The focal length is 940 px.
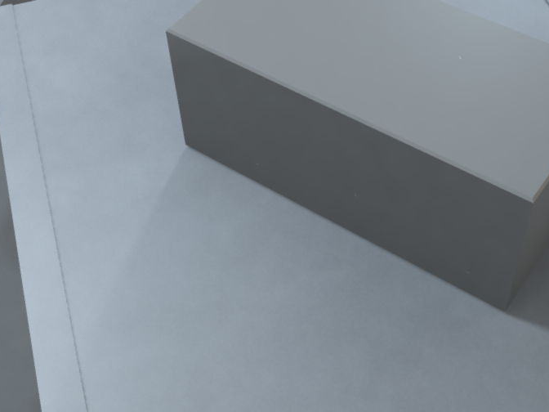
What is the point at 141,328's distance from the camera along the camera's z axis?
0.957 feet

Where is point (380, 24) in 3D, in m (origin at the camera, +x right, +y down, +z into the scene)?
(0.033, -0.057, 0.294)

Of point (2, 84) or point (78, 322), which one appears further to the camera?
point (2, 84)

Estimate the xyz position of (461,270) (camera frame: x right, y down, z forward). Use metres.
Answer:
(0.057, 0.020, 0.287)

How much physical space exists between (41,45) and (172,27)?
0.101m

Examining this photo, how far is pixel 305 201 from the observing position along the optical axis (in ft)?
1.033

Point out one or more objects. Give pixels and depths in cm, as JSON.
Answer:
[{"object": "box", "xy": [399, 124], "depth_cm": 26.7}]

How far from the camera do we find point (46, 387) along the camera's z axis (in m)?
0.279

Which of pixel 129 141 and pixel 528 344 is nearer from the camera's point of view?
pixel 528 344

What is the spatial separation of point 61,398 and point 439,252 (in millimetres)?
121

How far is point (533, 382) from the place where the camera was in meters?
0.274

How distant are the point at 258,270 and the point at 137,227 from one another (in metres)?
0.045

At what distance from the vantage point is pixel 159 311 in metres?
0.295

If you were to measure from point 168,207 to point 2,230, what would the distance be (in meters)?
0.453

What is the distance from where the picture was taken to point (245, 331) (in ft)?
0.948

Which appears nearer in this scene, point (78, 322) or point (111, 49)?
point (78, 322)

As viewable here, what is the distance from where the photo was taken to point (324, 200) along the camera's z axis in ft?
1.009

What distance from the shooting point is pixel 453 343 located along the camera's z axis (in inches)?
11.14
